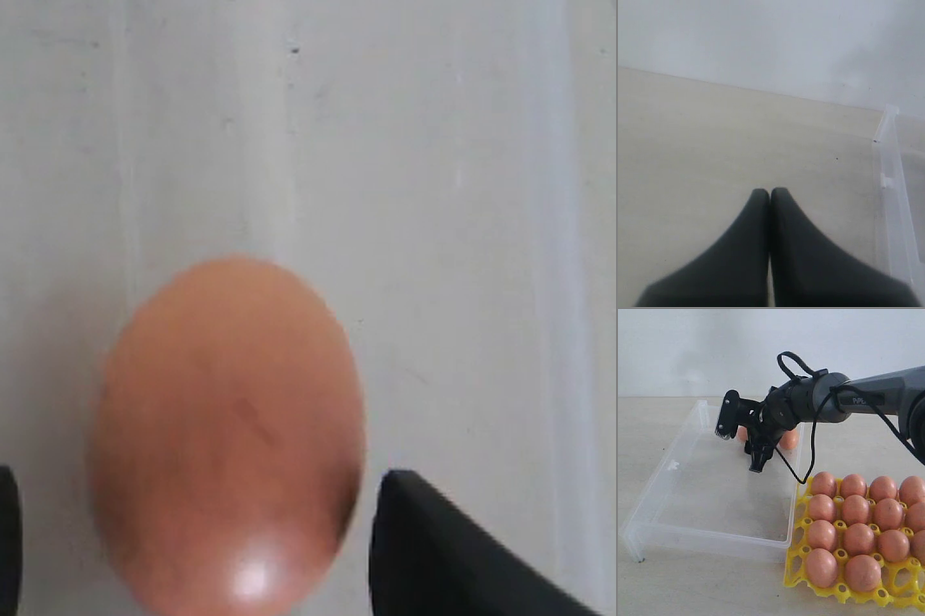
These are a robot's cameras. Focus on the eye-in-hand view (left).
[INFO] lateral and vertical fingertip move to the egg near (226, 442) (inches; positive means right and down): [+0.1, -0.7]
